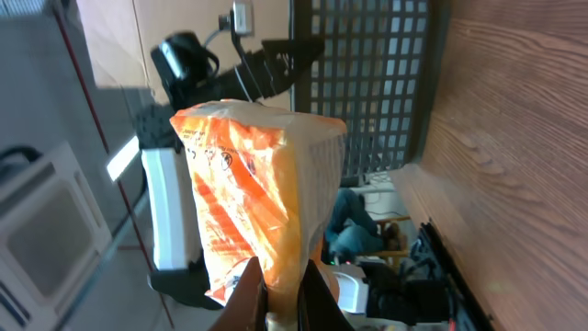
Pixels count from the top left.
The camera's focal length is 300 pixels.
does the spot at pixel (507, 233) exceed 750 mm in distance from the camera no
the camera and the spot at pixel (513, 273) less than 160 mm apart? no
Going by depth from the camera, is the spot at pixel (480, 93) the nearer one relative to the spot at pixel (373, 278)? yes
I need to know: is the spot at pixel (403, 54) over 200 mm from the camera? yes
